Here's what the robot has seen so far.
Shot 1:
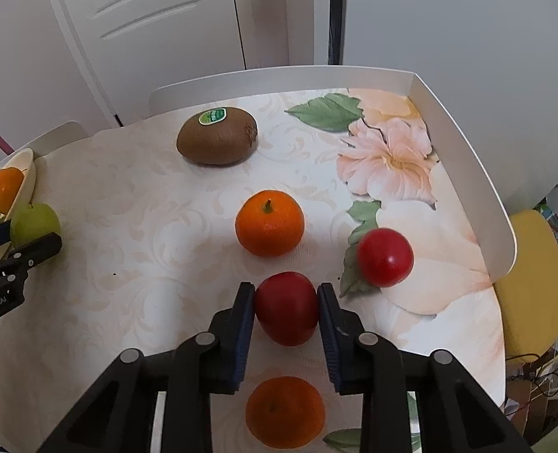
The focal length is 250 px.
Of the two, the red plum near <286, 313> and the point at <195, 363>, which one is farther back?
The red plum near <286, 313> is farther.
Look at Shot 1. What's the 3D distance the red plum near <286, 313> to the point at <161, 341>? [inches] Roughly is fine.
Approximately 3 in.
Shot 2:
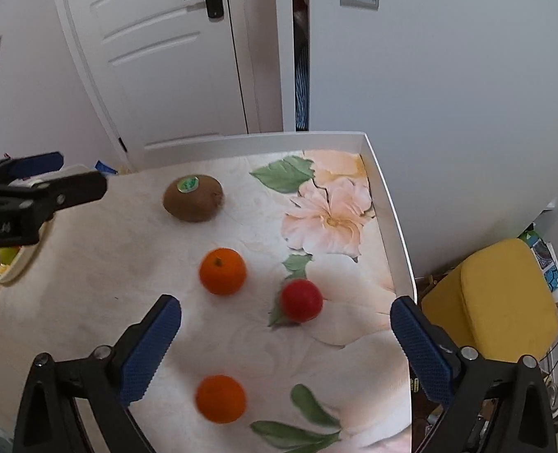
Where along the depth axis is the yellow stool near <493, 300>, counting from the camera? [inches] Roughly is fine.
I'd say 18 in.
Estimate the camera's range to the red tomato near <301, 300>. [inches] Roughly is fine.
7 in.
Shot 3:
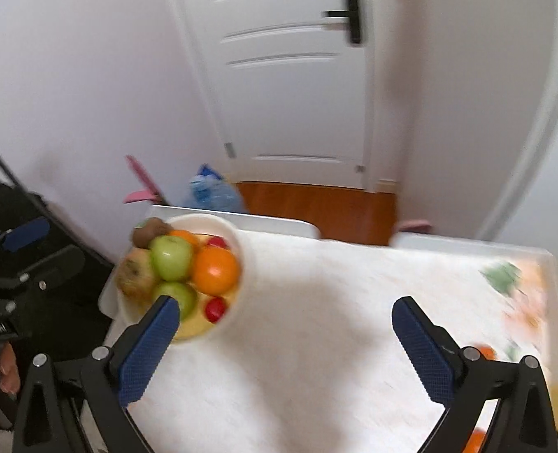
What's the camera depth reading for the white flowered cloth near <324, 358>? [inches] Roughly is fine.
Approximately 10 in.
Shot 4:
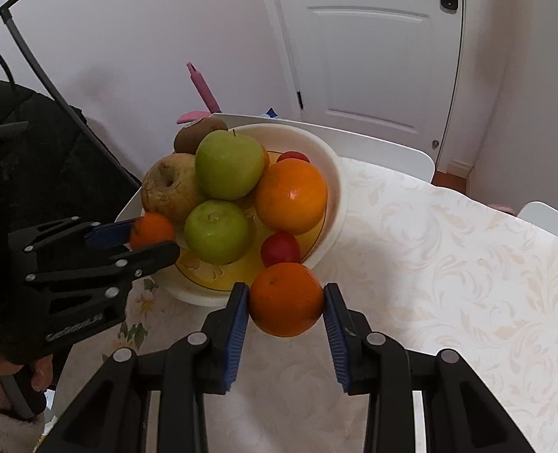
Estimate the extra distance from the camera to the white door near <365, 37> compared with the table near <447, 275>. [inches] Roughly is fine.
By about 23 in.
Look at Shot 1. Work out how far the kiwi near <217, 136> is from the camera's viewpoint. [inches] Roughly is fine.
I'd say 6 in.
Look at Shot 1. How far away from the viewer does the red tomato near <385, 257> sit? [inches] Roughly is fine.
Around 5 in.
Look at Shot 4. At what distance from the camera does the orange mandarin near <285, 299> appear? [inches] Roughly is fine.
That's 4 in.
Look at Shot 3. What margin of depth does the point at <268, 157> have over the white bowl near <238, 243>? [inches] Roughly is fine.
Close to 41 in.
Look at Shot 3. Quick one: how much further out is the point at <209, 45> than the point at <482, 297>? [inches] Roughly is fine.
The gap is 25 in.
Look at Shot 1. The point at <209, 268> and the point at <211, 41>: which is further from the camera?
The point at <211, 41>, it's more distant.
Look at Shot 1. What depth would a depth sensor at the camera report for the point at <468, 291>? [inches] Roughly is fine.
5 in from the camera.
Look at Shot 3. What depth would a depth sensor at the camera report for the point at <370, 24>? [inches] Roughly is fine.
The depth is 26 in.
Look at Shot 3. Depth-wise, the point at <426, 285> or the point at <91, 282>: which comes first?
The point at <426, 285> is closer.
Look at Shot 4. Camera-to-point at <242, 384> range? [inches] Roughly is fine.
It's about 6 in away.
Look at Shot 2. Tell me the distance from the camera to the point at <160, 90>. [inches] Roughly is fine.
About 39 in.
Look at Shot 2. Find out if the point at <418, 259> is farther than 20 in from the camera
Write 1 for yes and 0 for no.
1
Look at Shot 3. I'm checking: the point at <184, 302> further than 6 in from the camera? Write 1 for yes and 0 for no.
1
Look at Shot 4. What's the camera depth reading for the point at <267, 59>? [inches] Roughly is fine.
38 in from the camera.
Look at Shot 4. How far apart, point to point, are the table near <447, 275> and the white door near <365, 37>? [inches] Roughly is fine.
That's roughly 40 in.
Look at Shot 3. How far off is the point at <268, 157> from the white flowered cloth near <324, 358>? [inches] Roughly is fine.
Roughly 49 in in a straight line.
